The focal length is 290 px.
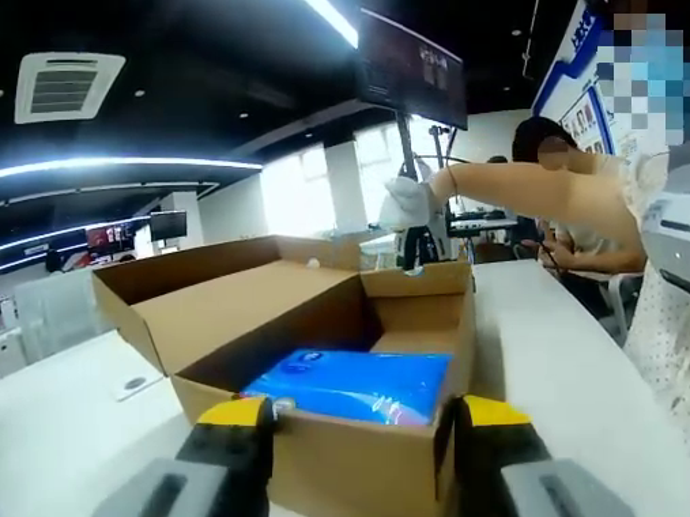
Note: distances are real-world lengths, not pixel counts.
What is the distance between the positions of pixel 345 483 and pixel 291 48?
10.151 feet

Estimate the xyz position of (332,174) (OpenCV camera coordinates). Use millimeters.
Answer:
(-223, -1484, 4928)

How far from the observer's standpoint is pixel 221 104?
2.882m

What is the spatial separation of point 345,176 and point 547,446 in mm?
4992

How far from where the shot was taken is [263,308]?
0.808ft

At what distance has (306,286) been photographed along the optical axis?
320 mm

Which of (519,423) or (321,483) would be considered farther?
(321,483)

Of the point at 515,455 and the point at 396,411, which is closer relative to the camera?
the point at 515,455

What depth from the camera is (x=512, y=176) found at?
1.205 feet

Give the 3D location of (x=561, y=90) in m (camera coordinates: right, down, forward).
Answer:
(2.433, -2.003, 2.145)

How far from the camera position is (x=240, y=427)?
0.081m

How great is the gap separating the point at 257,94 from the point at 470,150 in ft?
10.618

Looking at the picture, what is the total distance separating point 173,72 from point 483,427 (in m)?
3.107

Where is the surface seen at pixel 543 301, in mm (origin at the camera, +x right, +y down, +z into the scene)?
(320, 65, 378)

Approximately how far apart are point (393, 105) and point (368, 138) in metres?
4.238

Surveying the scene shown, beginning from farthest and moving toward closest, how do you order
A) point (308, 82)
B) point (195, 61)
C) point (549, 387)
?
point (308, 82), point (195, 61), point (549, 387)

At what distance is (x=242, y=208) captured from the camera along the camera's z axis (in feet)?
18.085

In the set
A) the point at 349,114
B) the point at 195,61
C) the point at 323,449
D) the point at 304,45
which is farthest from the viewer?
the point at 349,114

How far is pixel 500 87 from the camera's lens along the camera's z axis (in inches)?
131.54

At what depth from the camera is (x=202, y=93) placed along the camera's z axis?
2.495 m

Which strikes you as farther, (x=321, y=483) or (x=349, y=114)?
(x=349, y=114)

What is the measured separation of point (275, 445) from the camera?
4.01 inches

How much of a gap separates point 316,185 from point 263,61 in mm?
2804
